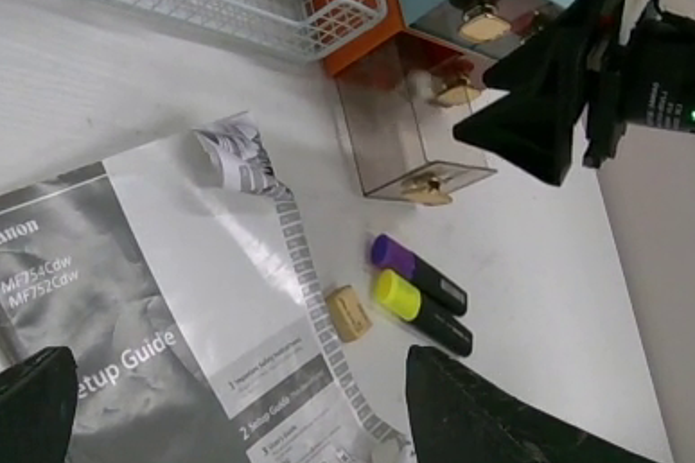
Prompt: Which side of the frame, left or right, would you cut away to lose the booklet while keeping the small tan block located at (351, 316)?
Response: left

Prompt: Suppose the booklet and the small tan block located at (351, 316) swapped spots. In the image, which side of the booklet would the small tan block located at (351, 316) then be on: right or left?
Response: left

